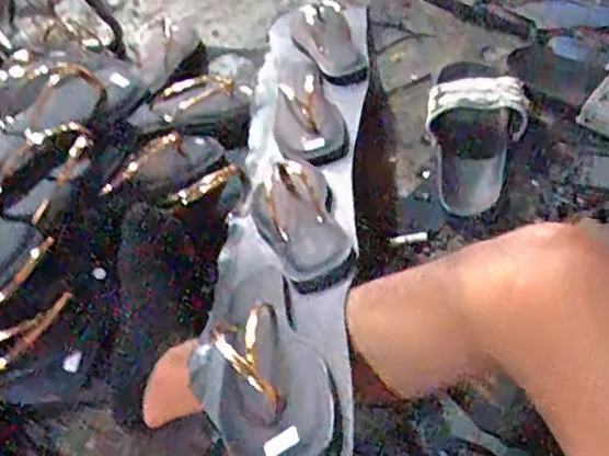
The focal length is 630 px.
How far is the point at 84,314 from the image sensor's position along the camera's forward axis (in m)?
0.66

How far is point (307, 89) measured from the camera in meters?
0.78

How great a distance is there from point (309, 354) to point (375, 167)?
1.286 feet

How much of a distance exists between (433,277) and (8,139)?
0.48 meters

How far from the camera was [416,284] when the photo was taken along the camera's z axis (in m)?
0.48

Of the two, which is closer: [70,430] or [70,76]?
[70,430]

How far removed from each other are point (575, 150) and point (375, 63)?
0.35 m

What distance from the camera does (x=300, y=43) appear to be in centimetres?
95.8

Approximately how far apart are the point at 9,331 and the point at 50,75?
0.976 ft

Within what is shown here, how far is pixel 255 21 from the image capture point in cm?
107.1

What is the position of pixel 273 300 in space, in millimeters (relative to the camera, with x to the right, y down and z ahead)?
(-27, 64, 546)

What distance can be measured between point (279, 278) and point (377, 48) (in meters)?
0.53

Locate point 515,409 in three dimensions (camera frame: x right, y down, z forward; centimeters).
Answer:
(15.7, 13.5, 46.6)

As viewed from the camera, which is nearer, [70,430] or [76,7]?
[70,430]

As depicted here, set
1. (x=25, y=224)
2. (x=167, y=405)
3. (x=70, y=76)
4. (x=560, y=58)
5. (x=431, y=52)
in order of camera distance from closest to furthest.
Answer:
(x=167, y=405)
(x=25, y=224)
(x=70, y=76)
(x=560, y=58)
(x=431, y=52)

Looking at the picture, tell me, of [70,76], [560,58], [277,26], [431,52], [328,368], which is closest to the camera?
[328,368]

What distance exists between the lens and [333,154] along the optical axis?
2.428 feet

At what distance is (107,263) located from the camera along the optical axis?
679mm

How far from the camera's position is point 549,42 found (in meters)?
0.86

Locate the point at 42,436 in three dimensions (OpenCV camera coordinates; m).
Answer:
(-0.255, 0.203, 0.608)

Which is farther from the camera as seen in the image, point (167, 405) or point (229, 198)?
point (229, 198)

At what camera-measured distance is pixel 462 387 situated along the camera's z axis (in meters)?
0.48

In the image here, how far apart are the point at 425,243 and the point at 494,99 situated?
202 mm
